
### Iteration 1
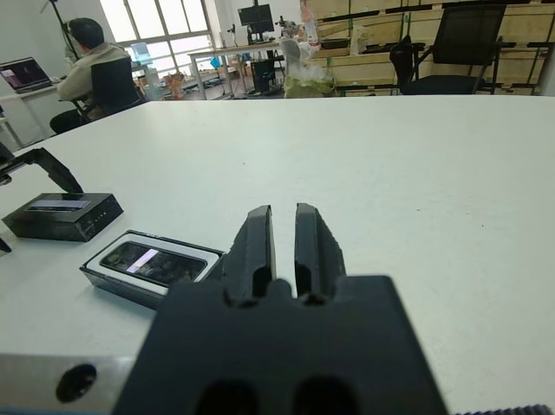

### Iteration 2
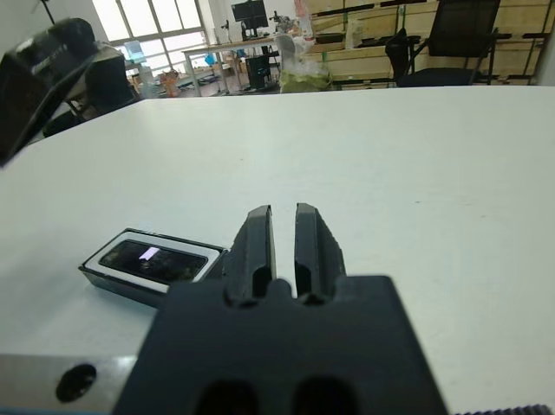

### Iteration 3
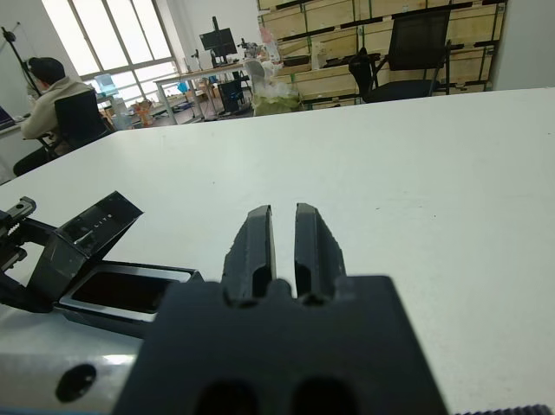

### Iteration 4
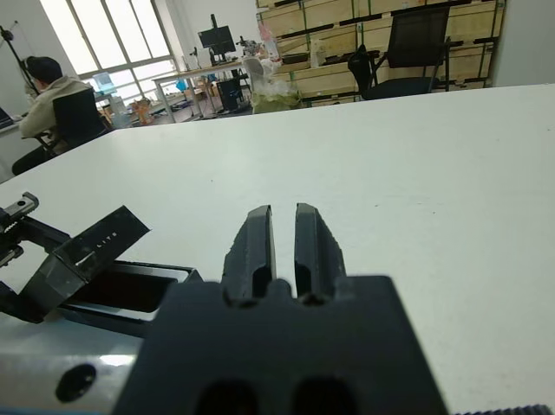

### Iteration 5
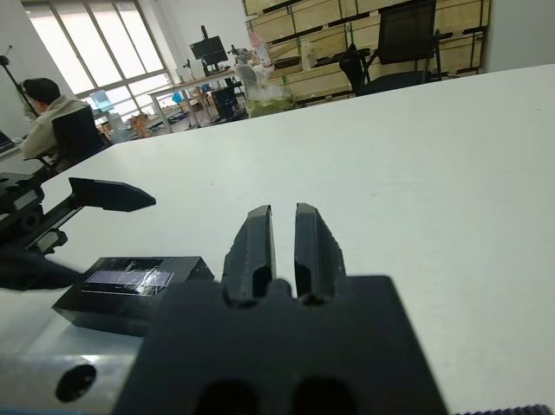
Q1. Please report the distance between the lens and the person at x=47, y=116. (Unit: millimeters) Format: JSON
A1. {"value_mm": 1758}

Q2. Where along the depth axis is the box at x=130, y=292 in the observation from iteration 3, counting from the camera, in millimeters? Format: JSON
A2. {"value_mm": 191}

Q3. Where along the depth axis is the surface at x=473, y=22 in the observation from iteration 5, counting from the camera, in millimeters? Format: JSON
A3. {"value_mm": 1985}

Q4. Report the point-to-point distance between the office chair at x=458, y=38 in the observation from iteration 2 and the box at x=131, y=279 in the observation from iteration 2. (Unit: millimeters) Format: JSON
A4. {"value_mm": 2590}

